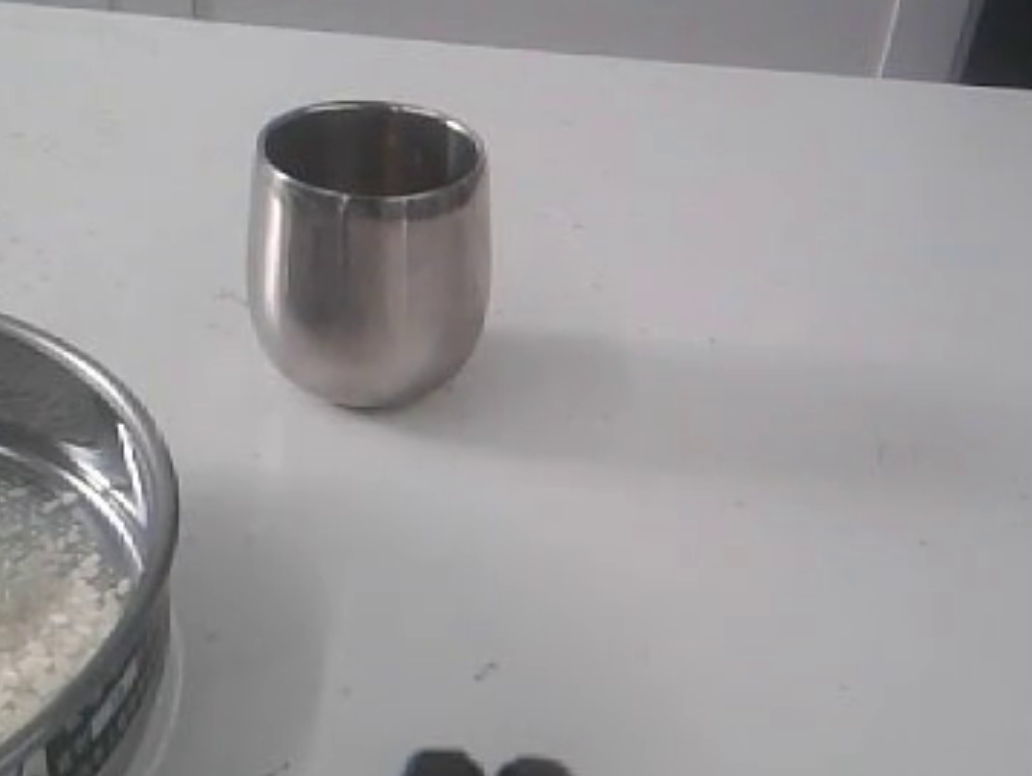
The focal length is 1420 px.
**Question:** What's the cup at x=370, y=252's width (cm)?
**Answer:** Around 7.0 centimeters, I'd say.

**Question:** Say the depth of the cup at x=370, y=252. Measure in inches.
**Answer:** About 15.7 inches from the camera.

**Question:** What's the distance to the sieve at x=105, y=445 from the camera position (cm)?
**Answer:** I'd estimate 37.4 centimeters.

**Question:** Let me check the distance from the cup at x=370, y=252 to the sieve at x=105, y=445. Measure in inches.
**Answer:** ~3.6 inches

